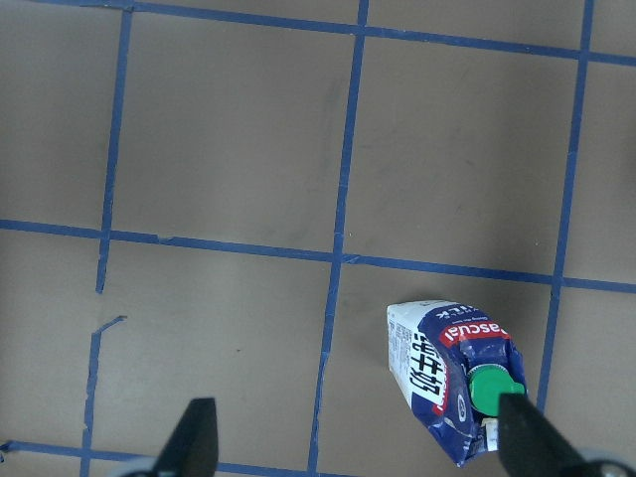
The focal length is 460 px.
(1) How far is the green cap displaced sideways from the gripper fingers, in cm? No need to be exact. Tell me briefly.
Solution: The TCP must translate sideways to align with the green cap, by 10 cm right.
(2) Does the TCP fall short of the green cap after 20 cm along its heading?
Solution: No
